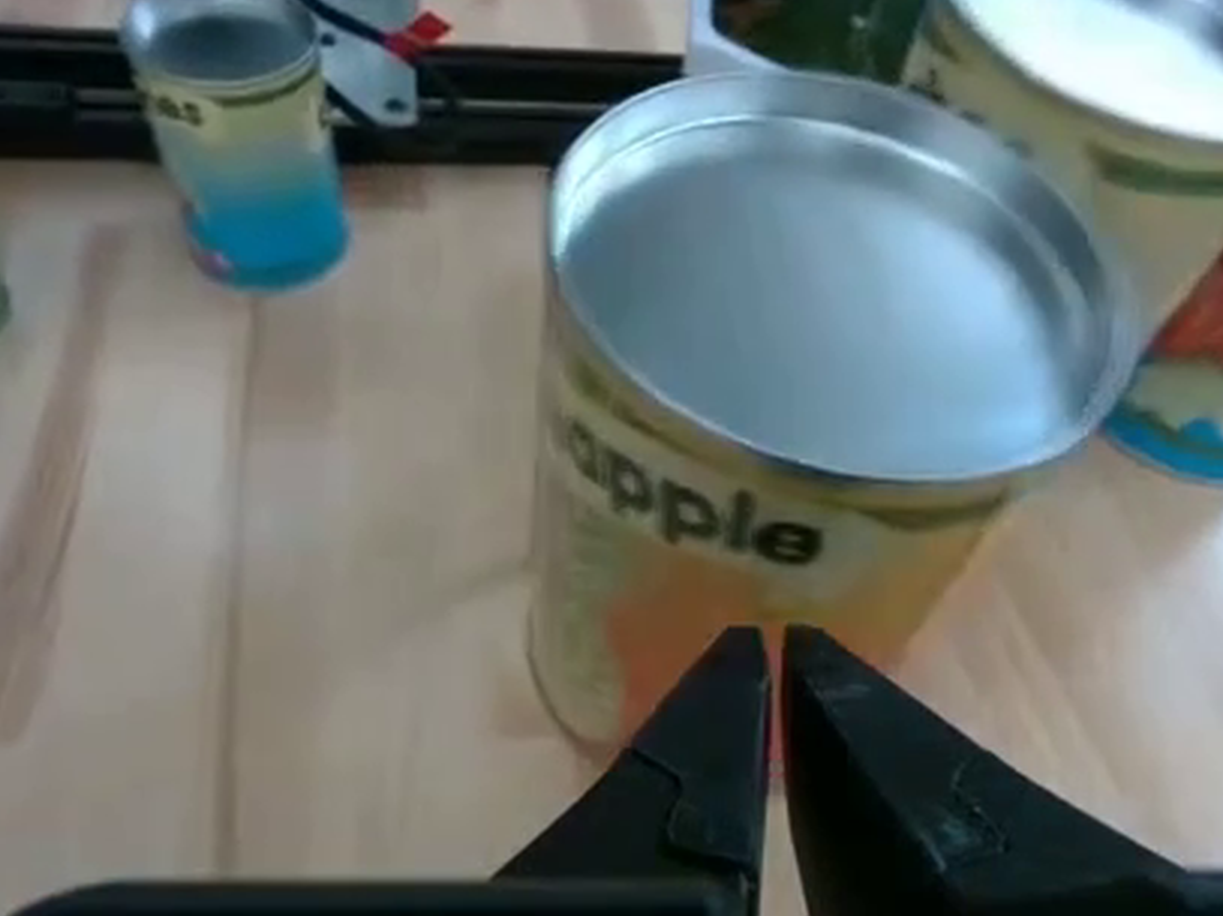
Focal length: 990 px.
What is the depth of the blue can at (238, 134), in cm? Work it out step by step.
Real size ≈ 6.2 cm
Opposite edges: (165, 159), (324, 105)
Size in pixels = √((324 − 165)² + (159 − 105)²) = 168 px
Depth = focal length × real size ÷ size in pixels = 990 × 6.2 ÷ 168 = 36.5 cm
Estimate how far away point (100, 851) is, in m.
0.285
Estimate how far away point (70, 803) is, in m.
0.292
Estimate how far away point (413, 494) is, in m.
0.373
